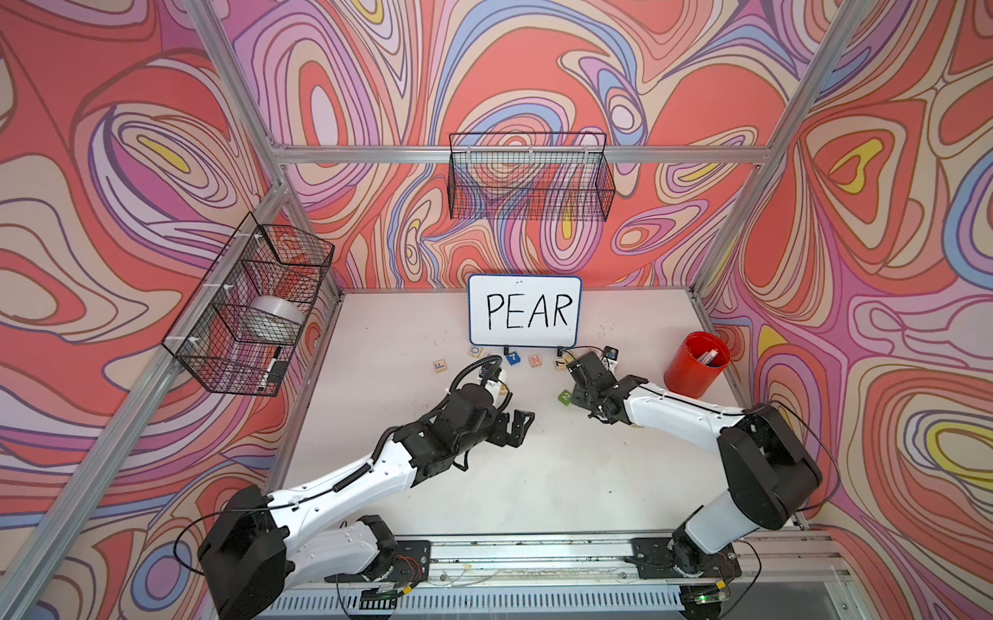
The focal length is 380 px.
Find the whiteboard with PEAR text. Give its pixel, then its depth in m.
(516, 311), 1.026 m
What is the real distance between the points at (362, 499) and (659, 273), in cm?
109.7
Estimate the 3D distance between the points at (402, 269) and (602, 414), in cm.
79.0
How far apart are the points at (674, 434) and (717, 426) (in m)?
0.09
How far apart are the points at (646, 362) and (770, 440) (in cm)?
56.1
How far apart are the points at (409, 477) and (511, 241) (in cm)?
78.1
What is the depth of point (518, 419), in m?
0.70
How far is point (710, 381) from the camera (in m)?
0.93
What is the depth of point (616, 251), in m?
1.16
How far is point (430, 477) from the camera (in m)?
0.57
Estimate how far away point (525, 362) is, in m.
1.05
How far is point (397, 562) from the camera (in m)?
0.74
